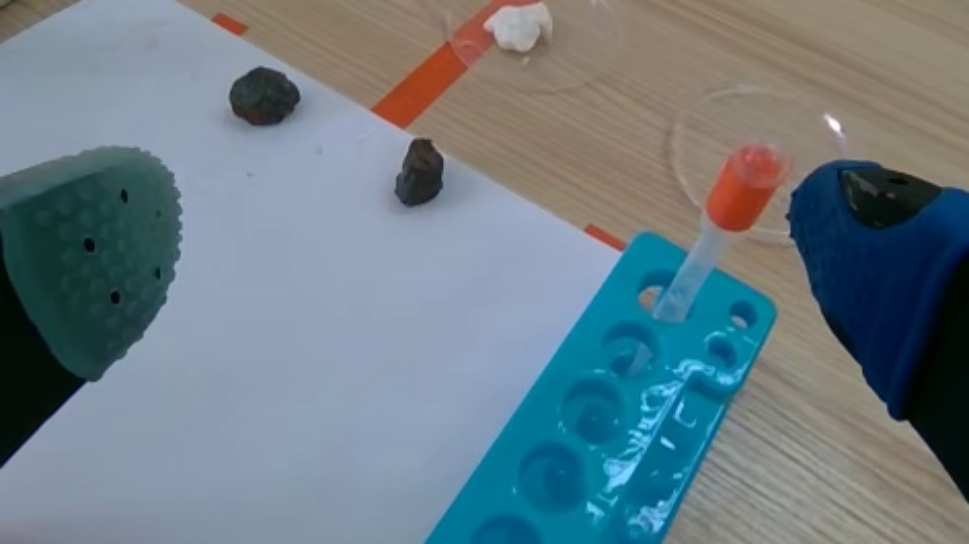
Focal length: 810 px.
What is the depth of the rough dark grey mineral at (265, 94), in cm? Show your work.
True span ≈ 2.6 cm
Edge pixels: (242, 118), (284, 76)
Span in pixels = √((284 - 242)² + (118 - 76)²) = 59 px
Distance from the camera = focal length × true span / span in pixels = 810 × 2.6 / 59 = 35.7 cm
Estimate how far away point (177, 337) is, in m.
0.293
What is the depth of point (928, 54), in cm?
44.1
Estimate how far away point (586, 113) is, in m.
0.384
